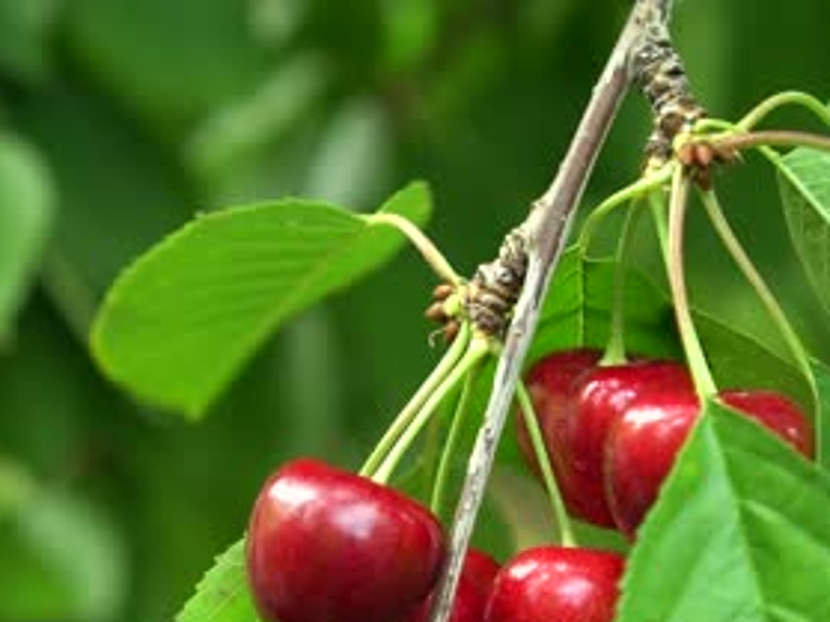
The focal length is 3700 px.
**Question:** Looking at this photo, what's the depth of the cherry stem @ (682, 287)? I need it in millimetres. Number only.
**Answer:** 443

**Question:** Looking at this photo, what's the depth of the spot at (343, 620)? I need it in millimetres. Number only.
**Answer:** 439

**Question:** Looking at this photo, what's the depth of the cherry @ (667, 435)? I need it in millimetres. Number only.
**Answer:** 428

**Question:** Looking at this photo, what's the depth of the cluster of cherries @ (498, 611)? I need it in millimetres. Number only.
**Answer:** 443

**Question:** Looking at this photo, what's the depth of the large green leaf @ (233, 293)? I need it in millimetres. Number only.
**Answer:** 543

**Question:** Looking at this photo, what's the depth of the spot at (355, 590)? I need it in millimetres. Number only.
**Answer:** 437

